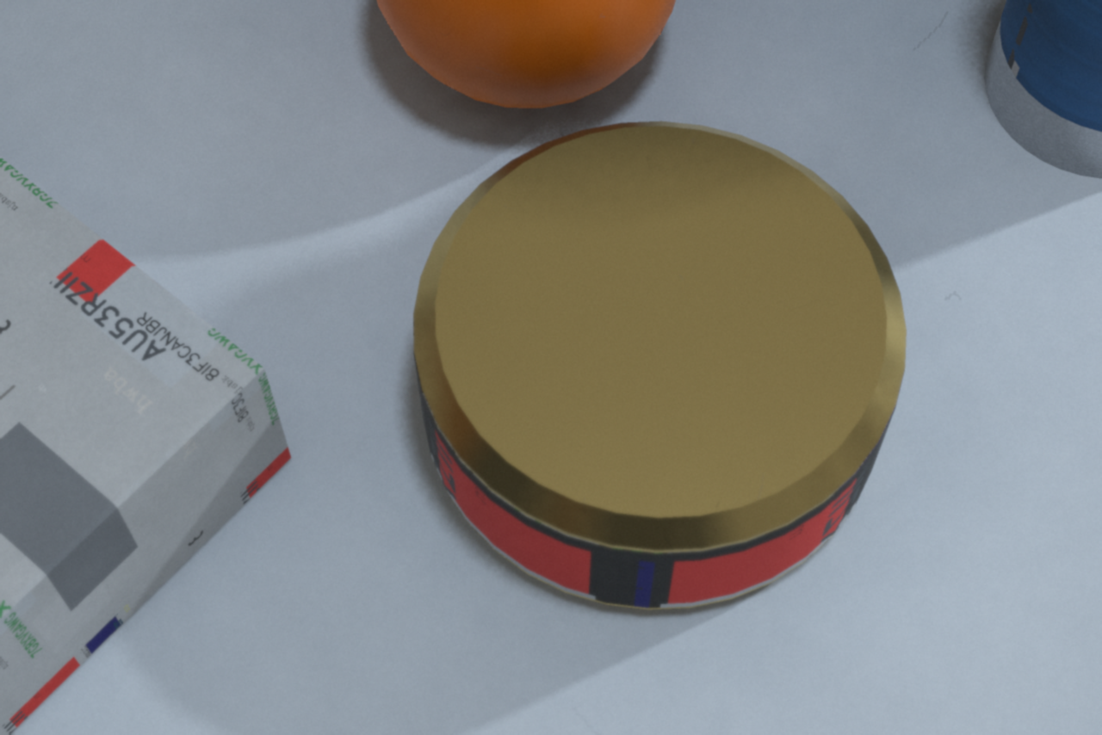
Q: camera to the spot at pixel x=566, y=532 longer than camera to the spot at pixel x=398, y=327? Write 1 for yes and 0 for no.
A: 0
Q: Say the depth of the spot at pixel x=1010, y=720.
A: approx. 0.304 meters
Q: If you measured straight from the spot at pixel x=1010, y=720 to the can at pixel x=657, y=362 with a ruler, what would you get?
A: approx. 0.087 meters
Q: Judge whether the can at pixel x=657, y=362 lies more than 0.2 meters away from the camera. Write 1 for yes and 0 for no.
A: 1
